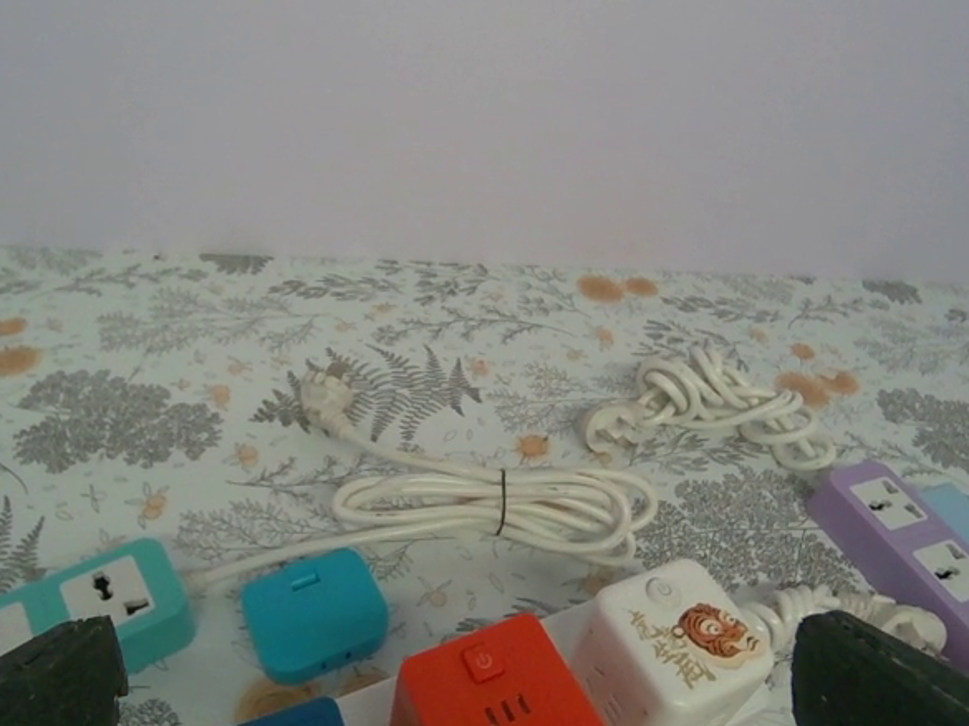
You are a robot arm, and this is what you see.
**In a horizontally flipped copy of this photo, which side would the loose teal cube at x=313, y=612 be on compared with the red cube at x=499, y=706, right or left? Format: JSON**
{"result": "right"}

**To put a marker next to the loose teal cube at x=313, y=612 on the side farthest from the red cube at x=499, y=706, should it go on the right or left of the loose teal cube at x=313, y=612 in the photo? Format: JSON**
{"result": "left"}

